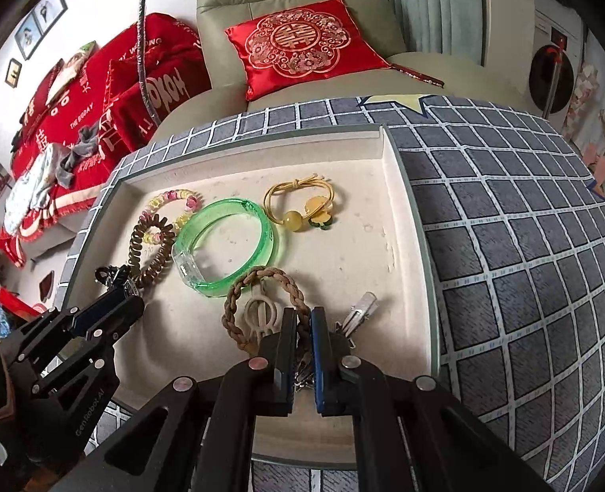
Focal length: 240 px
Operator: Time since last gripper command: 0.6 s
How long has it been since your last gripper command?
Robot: It has been 0.6 seconds since my last gripper command.
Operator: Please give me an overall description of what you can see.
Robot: A shallow white tray with a grey-green rim sits on a table covered by a dark checked cloth, holding a green bangle, several hair ties and some small metal clips. Black gripper parts reach in from the bottom and left. Behind the table are a light green armchair with a cushion and a seat draped in red fabric.
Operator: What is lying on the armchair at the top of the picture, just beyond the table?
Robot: A red cushion with a gold pattern.
Operator: What's the range from the camera to the point at (359, 313)? Tell me briefly.
Robot: 12.2 centimeters from the camera.
Operator: Do you think pixel (280, 339) or pixel (482, 231) is closer to the camera? Tell me briefly.
Robot: Should be pixel (280, 339).
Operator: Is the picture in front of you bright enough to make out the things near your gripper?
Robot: Yes, it's brightly lit.
